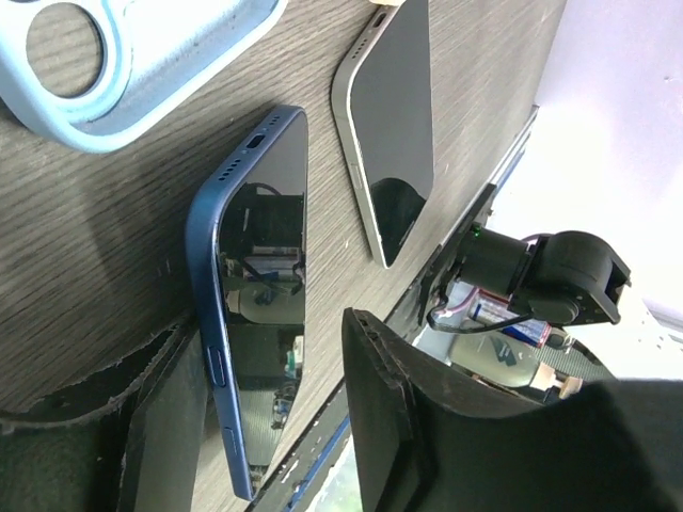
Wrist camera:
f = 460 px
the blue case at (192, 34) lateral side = left
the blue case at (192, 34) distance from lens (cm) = 10
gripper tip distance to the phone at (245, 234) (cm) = 4
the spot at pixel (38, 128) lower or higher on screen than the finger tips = higher
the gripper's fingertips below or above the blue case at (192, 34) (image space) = below
